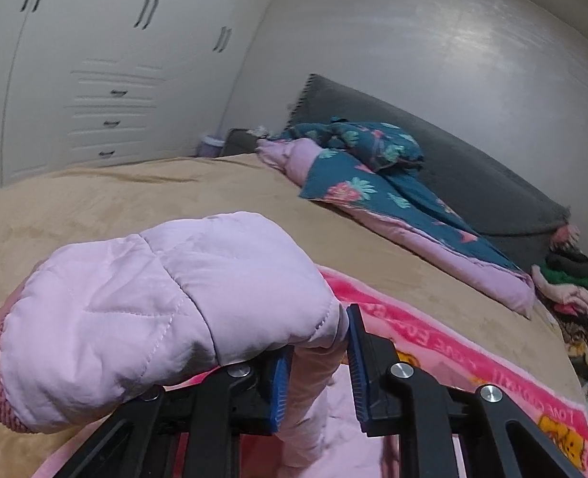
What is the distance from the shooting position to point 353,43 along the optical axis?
1907 millimetres

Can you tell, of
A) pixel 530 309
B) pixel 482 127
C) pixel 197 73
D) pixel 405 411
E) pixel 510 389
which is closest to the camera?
pixel 405 411

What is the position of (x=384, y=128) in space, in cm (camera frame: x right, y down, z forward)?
(48.8, -61.5, 148.8)

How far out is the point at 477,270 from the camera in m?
1.090

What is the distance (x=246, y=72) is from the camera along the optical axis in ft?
7.650

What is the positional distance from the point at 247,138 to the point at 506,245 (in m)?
1.980

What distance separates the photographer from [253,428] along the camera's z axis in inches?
2.45

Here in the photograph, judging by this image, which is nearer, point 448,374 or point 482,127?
point 448,374

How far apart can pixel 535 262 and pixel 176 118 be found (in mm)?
2893

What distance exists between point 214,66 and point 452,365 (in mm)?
2497

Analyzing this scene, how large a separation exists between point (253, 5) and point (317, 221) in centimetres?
215.4

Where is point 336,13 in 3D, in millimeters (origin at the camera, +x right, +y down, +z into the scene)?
(306, -1861, 1881)

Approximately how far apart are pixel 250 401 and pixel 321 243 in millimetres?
879

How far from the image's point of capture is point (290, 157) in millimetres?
1469

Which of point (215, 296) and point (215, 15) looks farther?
point (215, 15)

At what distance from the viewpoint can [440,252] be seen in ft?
3.678

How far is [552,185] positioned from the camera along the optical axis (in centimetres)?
153.1

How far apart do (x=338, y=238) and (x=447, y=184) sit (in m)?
1.170

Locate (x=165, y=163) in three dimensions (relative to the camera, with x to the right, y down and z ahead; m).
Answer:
(-0.497, -0.289, 1.030)

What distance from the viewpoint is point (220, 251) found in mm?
100

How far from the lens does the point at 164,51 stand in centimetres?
157.1

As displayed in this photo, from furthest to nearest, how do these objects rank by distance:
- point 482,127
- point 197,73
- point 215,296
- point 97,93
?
1. point 197,73
2. point 482,127
3. point 97,93
4. point 215,296

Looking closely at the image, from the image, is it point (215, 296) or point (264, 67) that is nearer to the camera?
point (215, 296)
